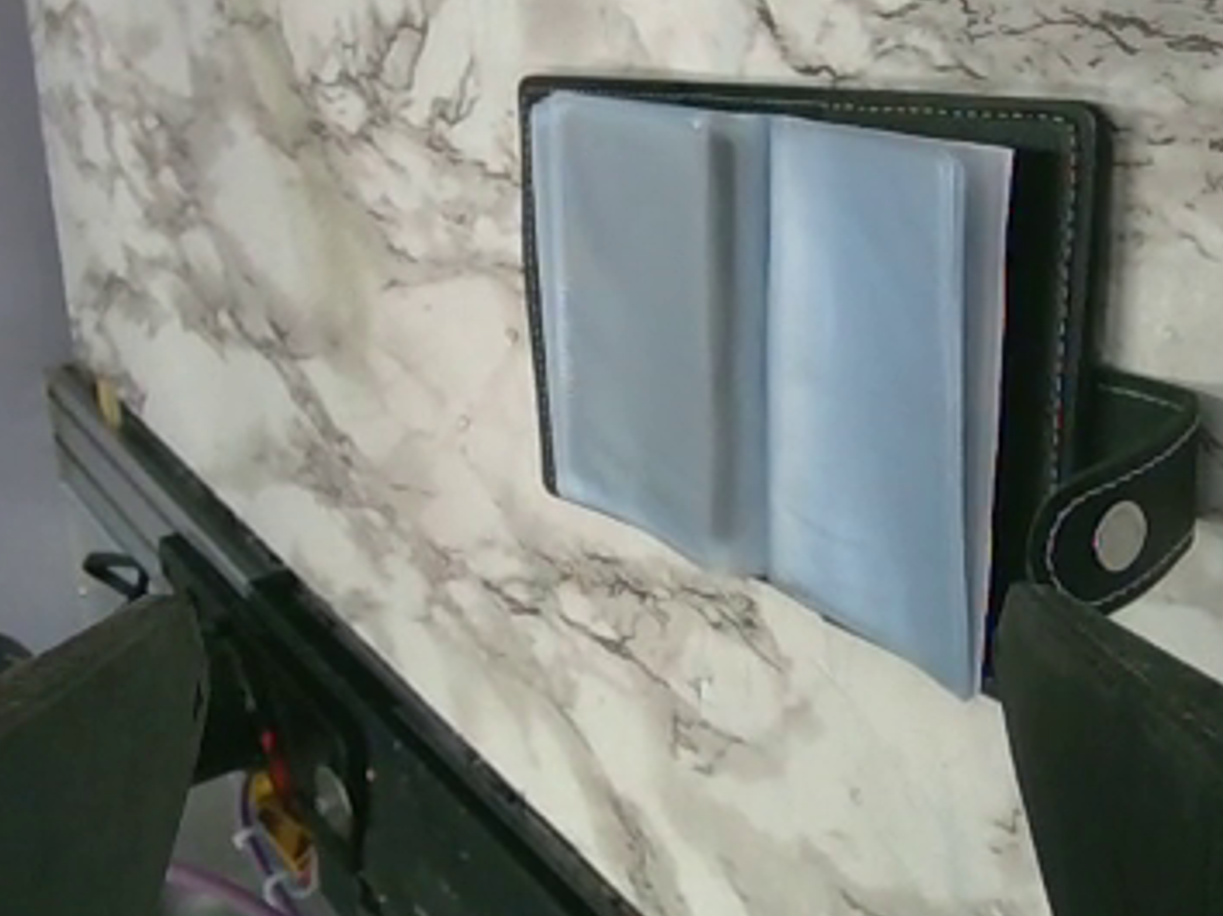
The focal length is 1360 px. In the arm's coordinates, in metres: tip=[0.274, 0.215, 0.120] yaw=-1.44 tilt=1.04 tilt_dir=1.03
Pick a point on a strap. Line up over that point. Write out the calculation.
Strap: at (1107, 534)
Going straight down, the gripper lands at: (1148, 436)
Gap right in the picture ≈ 0.009 m (measured parallel to the ground, though from here the point appears left of the landing spot)
Gap up in the picture ≈ -0.007 m
Picture right, in the arm's axes = (cos(yaw), sin(yaw)) = (cos(-1.44), sin(-1.44)) = (0.130, -0.991)
Picture up, in the arm's axes = (-sin(yaw), cos(yaw)) = (0.991, 0.130)
Move = gap right * picture right + gap up * picture up = 0.009 * (0.130, -0.991) + (-0.007) * (0.991, 0.130) = (-0.006, -0.010) m
Target = tip + move = (0.274, 0.215) + (-0.006, -0.010) = (0.268, 0.205) m
Distance to move = sqrt((-0.006)^2 + (-0.010)^2) = 0.012 m
Lined up before the move (within 0.02 m)? 0.012 < 0.02, so yes
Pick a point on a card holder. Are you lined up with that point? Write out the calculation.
Card holder: at (761, 264)
Going straight down, the gripper lands at: (1148, 436)
Gap right in the picture ≈ -0.084 m
Gap up in the picture ≈ 0.016 m
Picture right, in the arm's axes = (cos(yaw), sin(yaw)) = (cos(-1.44), sin(-1.44)) = (0.130, -0.991)
Picture up, in the arm's axes = (-sin(yaw), cos(yaw)) = (0.991, 0.130)
Move = gap right * picture right + gap up * picture up = -0.084 * (0.130, -0.991) + 0.016 * (0.991, 0.130) = (0.005, 0.085) m
Target = tip + move = (0.274, 0.215) + (0.005, 0.085) = (0.279, 0.300) m
Distance to move = sqrt(0.005^2 + 0.085^2) = 0.085 m
Lined up (within 0.02 m)? 0.085 >= 0.02, so no
